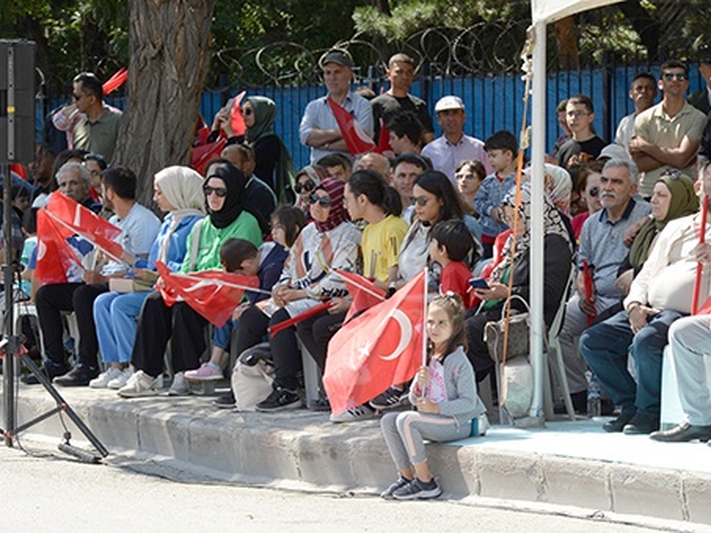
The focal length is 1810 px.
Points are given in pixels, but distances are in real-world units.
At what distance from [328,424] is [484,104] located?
6362mm

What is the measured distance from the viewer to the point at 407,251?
12.0m

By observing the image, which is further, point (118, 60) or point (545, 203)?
point (118, 60)

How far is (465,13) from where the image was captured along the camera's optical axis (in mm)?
20013

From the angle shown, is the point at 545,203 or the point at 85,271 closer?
the point at 545,203

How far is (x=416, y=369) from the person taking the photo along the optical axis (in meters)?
10.6

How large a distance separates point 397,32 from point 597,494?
451 inches

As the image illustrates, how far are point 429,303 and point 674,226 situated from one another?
1.59 meters

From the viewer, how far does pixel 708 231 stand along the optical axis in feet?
35.8

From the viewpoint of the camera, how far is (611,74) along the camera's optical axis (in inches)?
631

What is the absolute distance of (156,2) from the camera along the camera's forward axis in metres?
15.6

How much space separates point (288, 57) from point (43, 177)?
6.48 m

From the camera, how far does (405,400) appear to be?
11.7m

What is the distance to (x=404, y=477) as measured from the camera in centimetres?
1019

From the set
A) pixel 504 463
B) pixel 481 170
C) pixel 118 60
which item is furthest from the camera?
pixel 118 60

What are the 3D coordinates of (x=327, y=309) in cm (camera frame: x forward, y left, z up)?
(1225, 19, -29)

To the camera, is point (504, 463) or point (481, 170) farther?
point (481, 170)

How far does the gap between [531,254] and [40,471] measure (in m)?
3.46

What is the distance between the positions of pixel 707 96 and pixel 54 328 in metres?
5.53

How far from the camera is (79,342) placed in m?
14.3

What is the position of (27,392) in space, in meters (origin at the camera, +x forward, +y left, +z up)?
(13.97, 2.52, -0.97)

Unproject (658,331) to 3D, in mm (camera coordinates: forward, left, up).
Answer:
(10619, -1779, -383)

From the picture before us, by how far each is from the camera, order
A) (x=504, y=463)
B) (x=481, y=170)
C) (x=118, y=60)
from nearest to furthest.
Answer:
(x=504, y=463), (x=481, y=170), (x=118, y=60)
